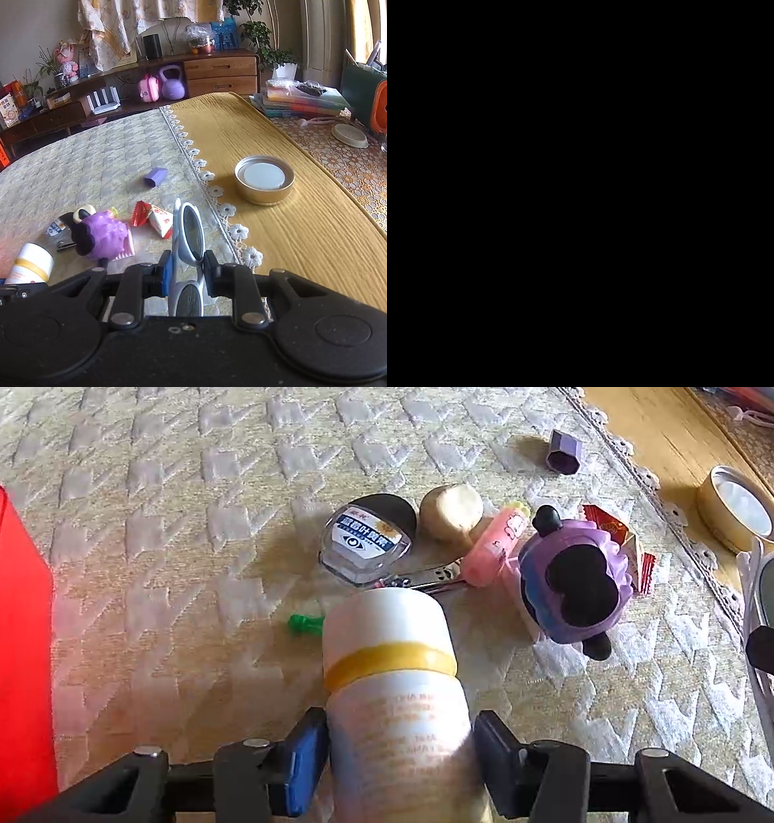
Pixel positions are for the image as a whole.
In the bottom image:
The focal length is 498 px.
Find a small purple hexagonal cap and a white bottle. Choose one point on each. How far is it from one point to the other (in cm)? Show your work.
Small purple hexagonal cap: at (565, 450), depth ≈ 28.5 cm
White bottle: at (400, 702), depth ≈ 13.0 cm
Difference in the image plane ≈ 15.6 cm
Depth difference = 28.5 - 13.0 = 15.5 cm
Straight-line distance = sqrt(difference in the image plane^2 + depth difference^2) = sqrt(15.6^2 + 15.5^2) = 22.0 cm
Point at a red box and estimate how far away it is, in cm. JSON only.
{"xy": [3, 662], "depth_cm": 13.1}
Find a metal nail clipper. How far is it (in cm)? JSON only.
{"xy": [423, 576], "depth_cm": 22.6}
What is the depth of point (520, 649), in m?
0.22
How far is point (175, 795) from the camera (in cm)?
8.6
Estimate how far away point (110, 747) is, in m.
0.17
